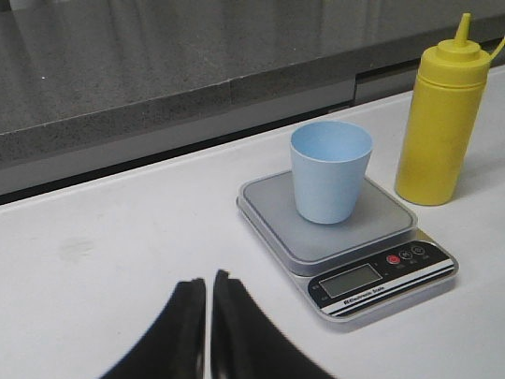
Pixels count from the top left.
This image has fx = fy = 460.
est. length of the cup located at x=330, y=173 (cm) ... 10.1
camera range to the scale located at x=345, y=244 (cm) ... 43.7
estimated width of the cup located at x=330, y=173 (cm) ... 6.6
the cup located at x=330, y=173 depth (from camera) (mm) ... 409
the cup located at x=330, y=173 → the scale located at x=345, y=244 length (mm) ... 75
